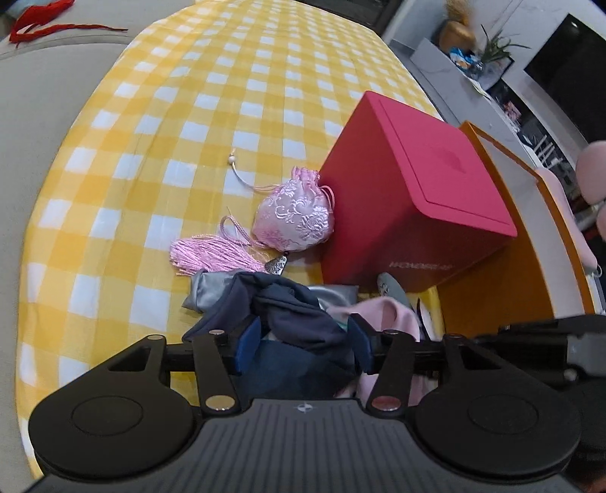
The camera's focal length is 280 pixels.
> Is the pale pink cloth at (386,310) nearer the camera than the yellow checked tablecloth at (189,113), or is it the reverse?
The pale pink cloth.
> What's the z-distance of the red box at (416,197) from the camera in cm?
13.6 cm.
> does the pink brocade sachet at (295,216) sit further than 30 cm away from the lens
No.
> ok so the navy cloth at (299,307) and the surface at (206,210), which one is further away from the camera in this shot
The surface at (206,210).
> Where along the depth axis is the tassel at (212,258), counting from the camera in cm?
20.0 cm.
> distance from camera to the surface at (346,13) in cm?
198.0 cm.
